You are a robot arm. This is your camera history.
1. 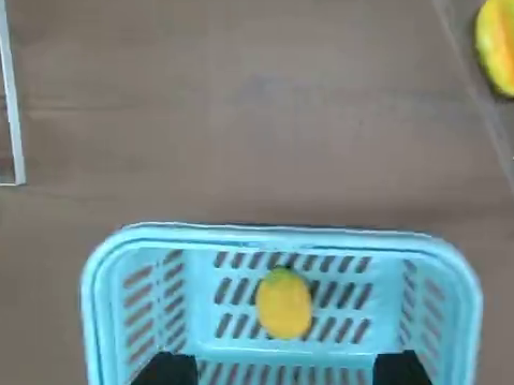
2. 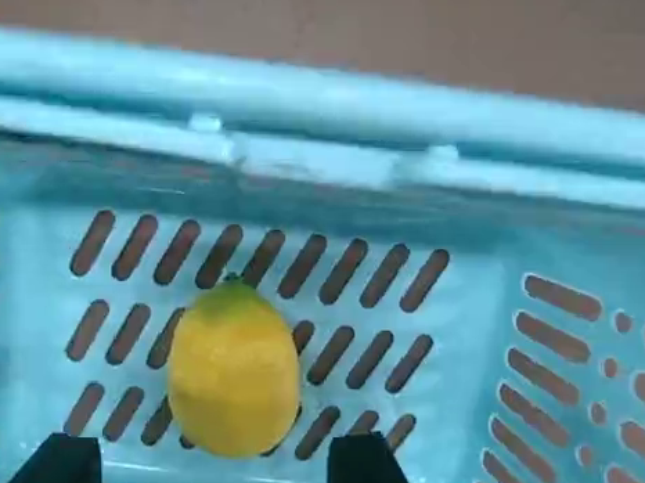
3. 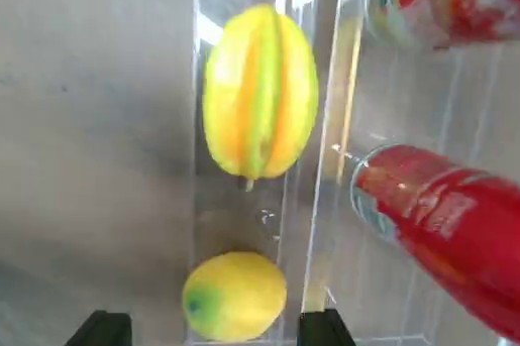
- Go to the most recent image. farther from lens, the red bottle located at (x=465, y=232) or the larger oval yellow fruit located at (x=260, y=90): larger oval yellow fruit
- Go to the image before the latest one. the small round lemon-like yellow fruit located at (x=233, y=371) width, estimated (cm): 6.1
